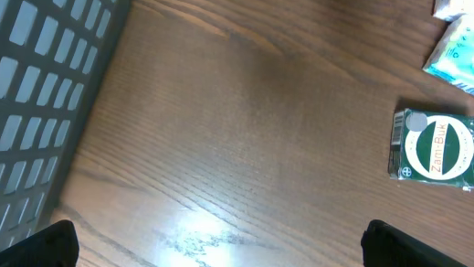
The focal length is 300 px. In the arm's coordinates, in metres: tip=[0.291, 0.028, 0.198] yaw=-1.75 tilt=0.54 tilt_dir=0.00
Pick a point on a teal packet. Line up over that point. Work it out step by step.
Teal packet: at (467, 60)
Spot straight below the gripper: (237, 182)
Error right in the image ≈ 0.199 m
Error up in the image ≈ 0.110 m
Image right, in the arm's axes = (cos(yaw), sin(yaw)) = (cos(-1.75), sin(-1.75)) = (-0.178, -0.984)
Image up, in the arm's axes = (-sin(yaw), cos(yaw)) = (0.984, -0.178)
Move = error right × image right + error up × image up = 0.199 × (-0.178, -0.984) + 0.110 × (0.984, -0.178) = (0.073, -0.215) m
Target = tip + move = (0.291, 0.028) + (0.073, -0.215) = (0.364, -0.187) m
Distance to move = √(0.073² + (-0.215)²) = 0.227 m
Lined up to begin with (within 0.02 m)? 0.227 ≥ 0.02, so no
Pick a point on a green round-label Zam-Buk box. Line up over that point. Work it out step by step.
Green round-label Zam-Buk box: at (435, 137)
Spot straight below the gripper: (237, 182)
Error right in the image ≈ 0.174 m
Error up in the image ≈ 0.045 m
Image right, in the arm's axes = (cos(yaw), sin(yaw)) = (cos(-1.75), sin(-1.75)) = (-0.178, -0.984)
Image up, in the arm's axes = (-sin(yaw), cos(yaw)) = (0.984, -0.178)
Move = error right × image right + error up × image up = 0.174 × (-0.178, -0.984) + 0.045 × (0.984, -0.178) = (0.013, -0.179) m
Target = tip + move = (0.291, 0.028) + (0.013, -0.179) = (0.304, -0.151) m
Distance to move = √(0.013² + (-0.179)²) = 0.179 m
Lined up to begin with (within 0.02 m)? 0.179 ≥ 0.02, so no
